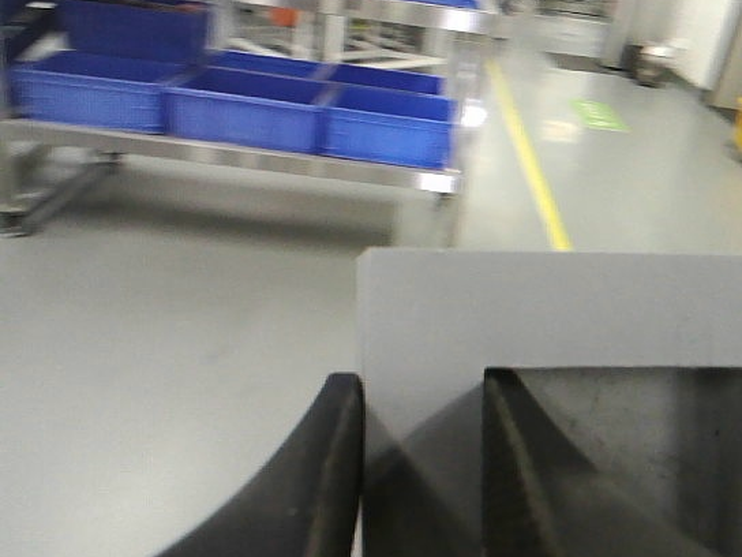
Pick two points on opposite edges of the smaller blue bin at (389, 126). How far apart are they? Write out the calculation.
Real span ≈ 38.9 cm
Edges: (328, 119), (451, 134)
Apparent span = √((451 - 328)² + (134 - 119)²) = 124 px
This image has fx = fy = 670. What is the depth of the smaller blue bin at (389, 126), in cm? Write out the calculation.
Depth = focal length · real span / apparent span = 670 · 38.9 / 124 = 210.2 cm
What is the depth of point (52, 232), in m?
2.273
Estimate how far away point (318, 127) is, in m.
2.111
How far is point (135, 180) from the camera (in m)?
2.735
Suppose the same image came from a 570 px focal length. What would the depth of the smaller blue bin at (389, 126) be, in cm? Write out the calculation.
Depth = focal length · real span / apparent span = 570 · 38.9 / 124 = 178.8 cm
